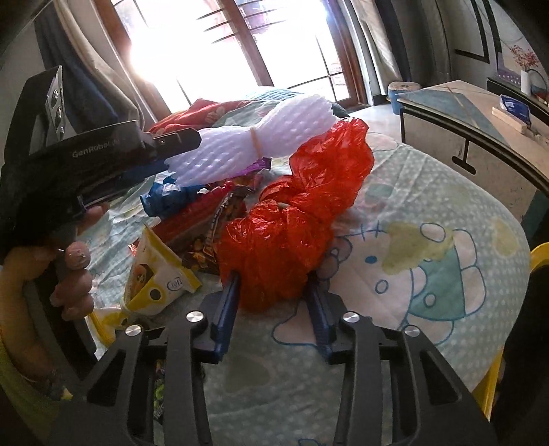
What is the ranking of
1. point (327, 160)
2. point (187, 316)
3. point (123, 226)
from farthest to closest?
point (123, 226) > point (327, 160) > point (187, 316)

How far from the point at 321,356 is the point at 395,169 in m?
0.157

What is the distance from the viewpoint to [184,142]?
0.143 metres

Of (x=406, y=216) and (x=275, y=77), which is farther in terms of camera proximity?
(x=275, y=77)

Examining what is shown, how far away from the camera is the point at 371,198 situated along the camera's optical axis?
0.486 ft

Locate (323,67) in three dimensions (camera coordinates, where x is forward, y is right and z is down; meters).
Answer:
(1.414, 0.439, -1.369)

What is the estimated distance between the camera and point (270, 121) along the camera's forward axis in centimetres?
15.5

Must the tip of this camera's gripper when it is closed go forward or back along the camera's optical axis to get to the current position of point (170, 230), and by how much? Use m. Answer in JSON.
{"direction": "forward", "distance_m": 0.043}

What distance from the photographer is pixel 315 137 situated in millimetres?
141

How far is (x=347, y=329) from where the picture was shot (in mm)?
71

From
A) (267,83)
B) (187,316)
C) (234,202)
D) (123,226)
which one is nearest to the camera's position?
(187,316)

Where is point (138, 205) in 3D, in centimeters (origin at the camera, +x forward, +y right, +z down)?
(31.9, -24.0, -3.6)

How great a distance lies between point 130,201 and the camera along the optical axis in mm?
352

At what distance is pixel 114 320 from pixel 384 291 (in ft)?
0.639

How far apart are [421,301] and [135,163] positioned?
0.606 feet

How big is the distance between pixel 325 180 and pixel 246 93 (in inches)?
51.95

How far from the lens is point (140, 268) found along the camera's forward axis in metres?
0.151

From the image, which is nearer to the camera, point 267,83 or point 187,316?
point 187,316

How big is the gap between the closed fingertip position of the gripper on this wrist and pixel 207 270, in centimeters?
5.5

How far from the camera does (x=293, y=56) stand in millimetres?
1305

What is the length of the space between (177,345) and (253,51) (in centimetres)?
172.4

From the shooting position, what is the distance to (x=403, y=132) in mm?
673

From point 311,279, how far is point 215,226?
0.272 feet

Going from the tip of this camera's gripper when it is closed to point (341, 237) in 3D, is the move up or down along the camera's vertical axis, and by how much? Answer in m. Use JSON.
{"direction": "up", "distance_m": 0.028}

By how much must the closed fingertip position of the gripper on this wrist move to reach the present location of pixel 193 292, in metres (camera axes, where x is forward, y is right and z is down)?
(0.014, -0.060, 0.013)

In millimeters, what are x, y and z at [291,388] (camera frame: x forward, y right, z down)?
(80, 9, 80)

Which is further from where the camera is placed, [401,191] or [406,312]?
[401,191]
